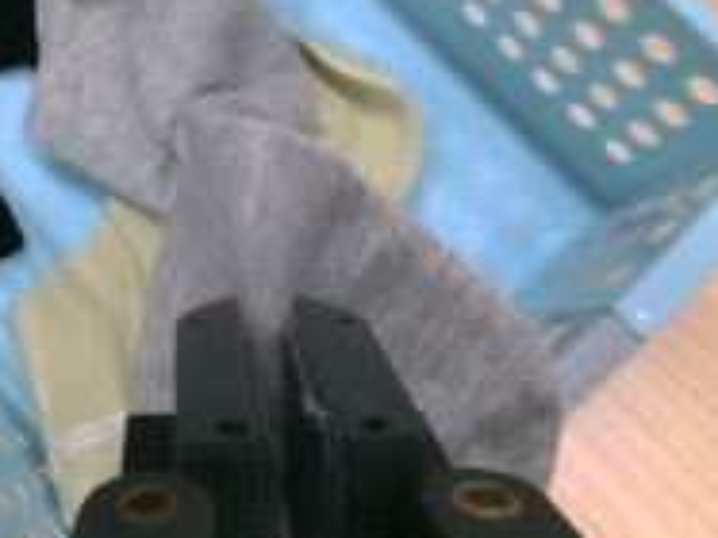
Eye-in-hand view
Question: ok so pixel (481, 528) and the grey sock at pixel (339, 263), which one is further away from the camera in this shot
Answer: the grey sock at pixel (339, 263)

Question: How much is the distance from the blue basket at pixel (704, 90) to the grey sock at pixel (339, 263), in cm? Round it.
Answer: about 14 centimetres

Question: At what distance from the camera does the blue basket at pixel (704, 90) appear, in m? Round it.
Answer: about 0.23 metres

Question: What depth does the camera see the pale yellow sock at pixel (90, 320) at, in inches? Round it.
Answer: about 10 inches

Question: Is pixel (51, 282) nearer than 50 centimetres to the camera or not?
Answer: yes

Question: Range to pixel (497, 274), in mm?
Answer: about 283 millimetres

